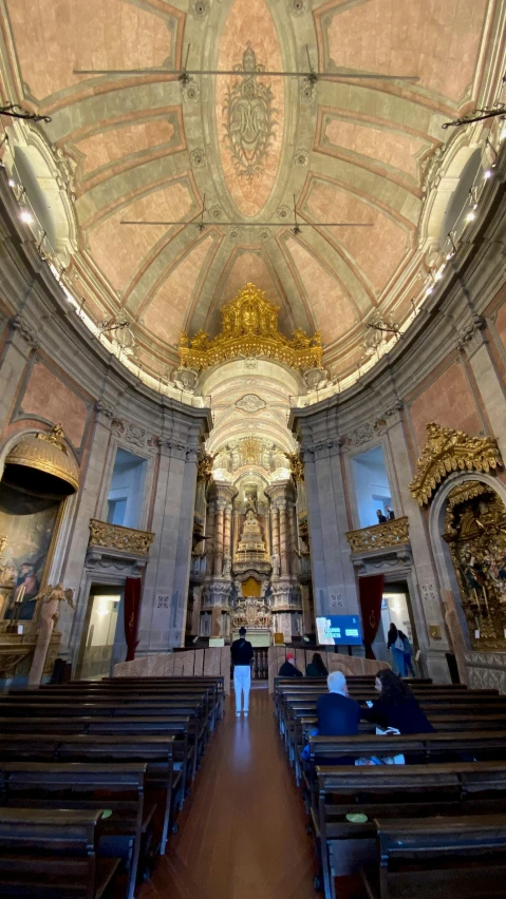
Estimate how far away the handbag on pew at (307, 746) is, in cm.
267.6
